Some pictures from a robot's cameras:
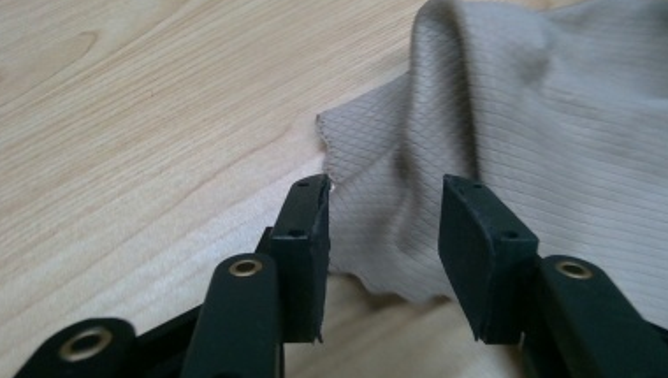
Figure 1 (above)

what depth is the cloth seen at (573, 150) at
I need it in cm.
12.1 cm
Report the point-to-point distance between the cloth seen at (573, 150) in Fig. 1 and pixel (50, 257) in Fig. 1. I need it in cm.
18.1 cm
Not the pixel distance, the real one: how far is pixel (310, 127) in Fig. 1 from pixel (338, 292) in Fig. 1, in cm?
6.3 cm
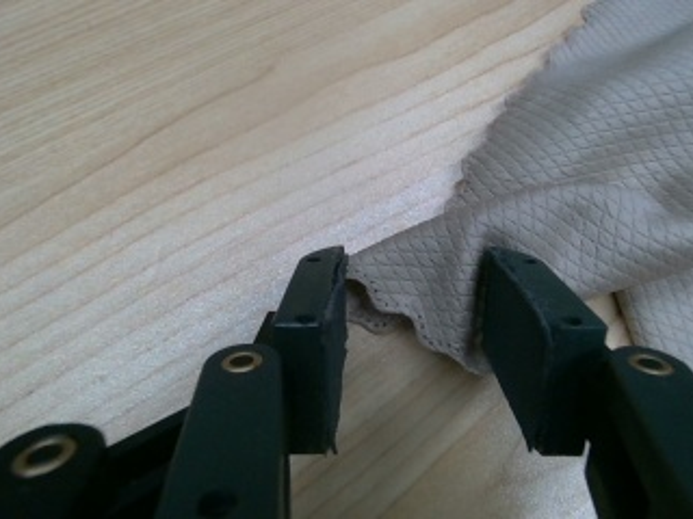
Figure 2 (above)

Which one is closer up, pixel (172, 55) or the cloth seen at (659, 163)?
the cloth seen at (659, 163)
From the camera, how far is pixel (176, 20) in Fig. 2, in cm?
15.5 cm
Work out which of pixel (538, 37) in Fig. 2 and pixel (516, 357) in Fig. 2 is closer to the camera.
pixel (516, 357) in Fig. 2
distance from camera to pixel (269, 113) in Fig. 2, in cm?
13.9 cm
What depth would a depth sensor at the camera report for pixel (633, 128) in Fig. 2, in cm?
10.9 cm
